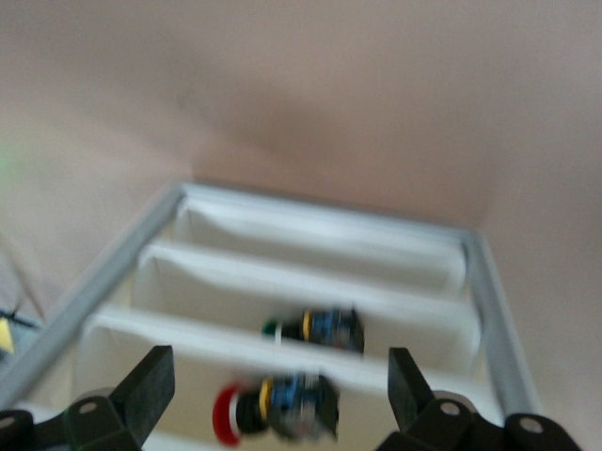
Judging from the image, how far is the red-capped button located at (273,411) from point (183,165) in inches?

9.0 in

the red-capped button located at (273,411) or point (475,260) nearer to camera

The red-capped button located at (273,411)

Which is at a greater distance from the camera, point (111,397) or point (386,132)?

Point (386,132)

